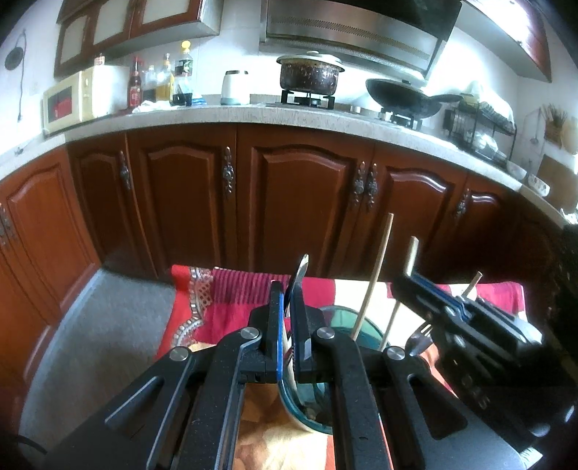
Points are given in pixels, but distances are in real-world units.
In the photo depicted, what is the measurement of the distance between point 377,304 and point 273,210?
1.531ft

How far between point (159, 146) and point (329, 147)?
1.723 ft

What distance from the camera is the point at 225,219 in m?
0.74

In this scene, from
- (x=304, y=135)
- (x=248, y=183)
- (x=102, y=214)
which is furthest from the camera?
(x=102, y=214)

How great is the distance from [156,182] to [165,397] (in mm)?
782

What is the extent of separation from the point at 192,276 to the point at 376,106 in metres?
1.15

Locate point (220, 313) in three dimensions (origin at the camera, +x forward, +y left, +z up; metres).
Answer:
(0.334, 0.108, -0.124)

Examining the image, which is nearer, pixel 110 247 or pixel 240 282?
pixel 240 282

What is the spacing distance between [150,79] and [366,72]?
3.397ft

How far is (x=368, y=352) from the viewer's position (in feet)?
0.23

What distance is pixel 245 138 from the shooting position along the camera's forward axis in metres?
0.59

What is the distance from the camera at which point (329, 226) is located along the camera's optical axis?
2.463 feet

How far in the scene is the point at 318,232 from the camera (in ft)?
2.51

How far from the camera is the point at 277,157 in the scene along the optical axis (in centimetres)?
62.4

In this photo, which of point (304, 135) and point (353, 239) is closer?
point (304, 135)

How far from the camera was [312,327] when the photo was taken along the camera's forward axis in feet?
0.28

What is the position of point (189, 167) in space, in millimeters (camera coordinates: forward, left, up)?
(636, 308, 212)

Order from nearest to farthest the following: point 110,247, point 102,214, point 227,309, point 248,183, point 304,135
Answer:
point 227,309 < point 304,135 < point 248,183 < point 102,214 < point 110,247

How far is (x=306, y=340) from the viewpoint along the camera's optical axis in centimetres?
7.6

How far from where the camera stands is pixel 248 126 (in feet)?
1.87

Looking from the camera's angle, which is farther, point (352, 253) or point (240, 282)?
point (352, 253)

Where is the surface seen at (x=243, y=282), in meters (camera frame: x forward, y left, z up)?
(0.351, 0.073, -0.076)

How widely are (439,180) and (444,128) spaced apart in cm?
70.2
